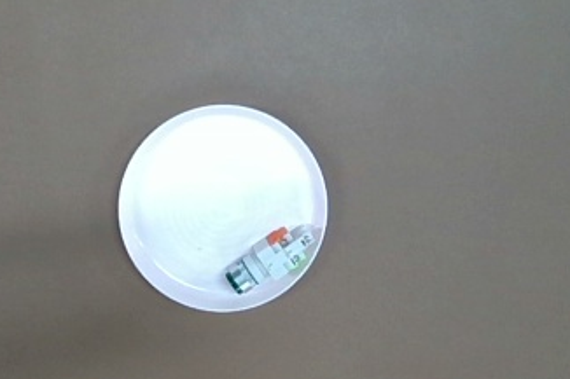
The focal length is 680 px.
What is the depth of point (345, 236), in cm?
62.0
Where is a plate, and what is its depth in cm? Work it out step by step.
Location: (193, 196)
Opposite edges: (118, 208), (327, 208)
Size in pixels = 327 - 118 = 209 px
Actual size ≈ 18.7 cm
Depth = focal length × actual size / size in pixels = 680 × 18.7 / 209 = 60.8 cm
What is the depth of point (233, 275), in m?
0.606
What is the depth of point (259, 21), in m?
0.588
